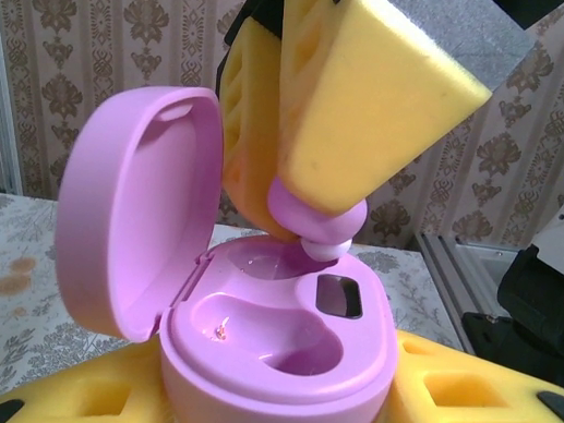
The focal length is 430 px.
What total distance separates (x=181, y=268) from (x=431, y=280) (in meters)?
0.579

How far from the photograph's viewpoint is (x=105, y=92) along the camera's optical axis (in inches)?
25.78

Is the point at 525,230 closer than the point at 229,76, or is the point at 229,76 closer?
the point at 229,76

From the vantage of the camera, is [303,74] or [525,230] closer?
[303,74]

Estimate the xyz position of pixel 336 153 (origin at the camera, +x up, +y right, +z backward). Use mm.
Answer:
(11, 10, -77)

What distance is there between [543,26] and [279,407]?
2.299ft

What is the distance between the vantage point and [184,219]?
0.102 m

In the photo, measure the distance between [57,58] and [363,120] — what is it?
0.714 meters

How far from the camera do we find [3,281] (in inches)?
19.41

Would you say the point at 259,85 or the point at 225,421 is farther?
the point at 259,85

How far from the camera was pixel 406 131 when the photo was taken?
0.076 metres

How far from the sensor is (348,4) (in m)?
0.069

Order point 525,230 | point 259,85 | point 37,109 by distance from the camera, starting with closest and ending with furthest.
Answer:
point 259,85, point 37,109, point 525,230

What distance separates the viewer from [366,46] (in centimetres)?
7.0

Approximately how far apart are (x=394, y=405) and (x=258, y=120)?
6.7 centimetres

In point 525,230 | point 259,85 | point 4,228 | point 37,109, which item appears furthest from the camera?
point 525,230

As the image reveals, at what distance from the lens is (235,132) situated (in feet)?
0.357

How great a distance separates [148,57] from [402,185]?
1.479 ft

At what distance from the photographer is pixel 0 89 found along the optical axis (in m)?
0.659

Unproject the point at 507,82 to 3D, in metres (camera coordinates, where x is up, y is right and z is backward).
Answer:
(0.190, 0.332, -0.623)

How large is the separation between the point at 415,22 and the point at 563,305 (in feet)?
1.276

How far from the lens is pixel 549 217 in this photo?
717 mm

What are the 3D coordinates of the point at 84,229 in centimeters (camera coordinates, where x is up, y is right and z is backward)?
(-0.3, -2.9, -6.1)
